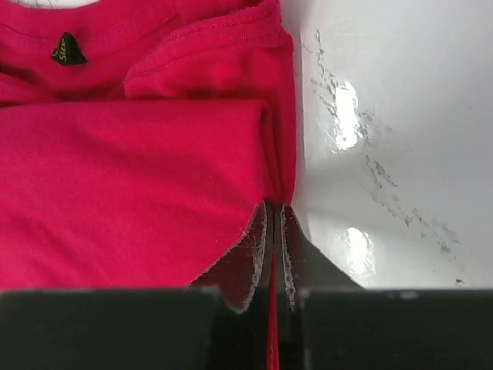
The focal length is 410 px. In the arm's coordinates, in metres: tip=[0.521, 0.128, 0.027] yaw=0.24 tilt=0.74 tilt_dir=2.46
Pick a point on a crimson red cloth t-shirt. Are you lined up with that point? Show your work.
Crimson red cloth t-shirt: at (117, 169)
Going straight down, the gripper lands at: (289, 204)
Gap right in the image ≈ -0.070 m
Gap up in the image ≈ 0.010 m
Image right, in the arm's axes = (cos(yaw), sin(yaw)) = (cos(0.24), sin(0.24)) = (0.971, 0.238)
Image up, in the arm's axes = (-sin(yaw), cos(yaw)) = (-0.238, 0.971)
Move = gap right × image right + gap up × image up = -0.070 × (0.971, 0.238) + 0.010 × (-0.238, 0.971) = (-0.070, -0.007) m
Goal = tip + move = (0.521, 0.128) + (-0.070, -0.007) = (0.451, 0.121) m
Distance to move = √((-0.070)² + (-0.007)²) = 0.070 m
Lined up (within 0.02 m)? 0.070 ≥ 0.02, so no
